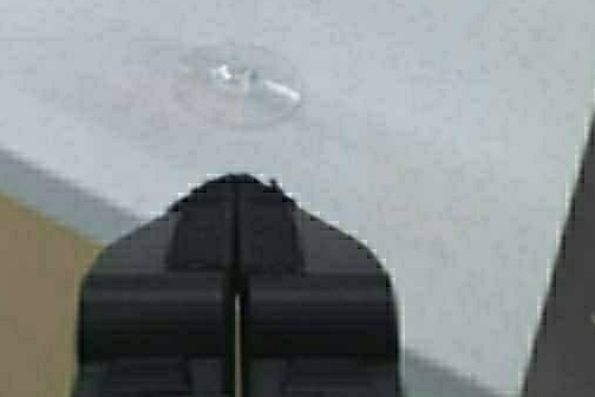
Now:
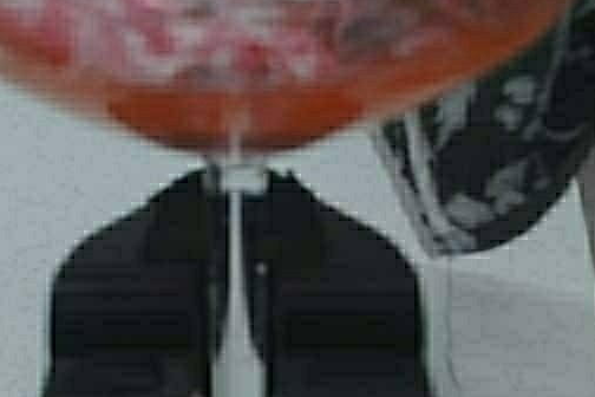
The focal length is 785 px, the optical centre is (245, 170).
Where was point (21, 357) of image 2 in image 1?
out of view
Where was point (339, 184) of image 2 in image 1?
out of view
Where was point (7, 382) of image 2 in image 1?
out of view
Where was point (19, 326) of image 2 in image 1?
out of view
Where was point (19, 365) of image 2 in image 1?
out of view
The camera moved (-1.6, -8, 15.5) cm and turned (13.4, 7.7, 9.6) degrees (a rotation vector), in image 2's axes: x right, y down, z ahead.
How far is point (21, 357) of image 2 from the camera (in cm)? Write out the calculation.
In image 1: out of view, so can't triangulate
Depth by eye ≈ 34.5 cm
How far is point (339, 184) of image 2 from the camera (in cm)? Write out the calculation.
In image 1: out of view, so can't triangulate
Depth by eye ≈ 47.5 cm
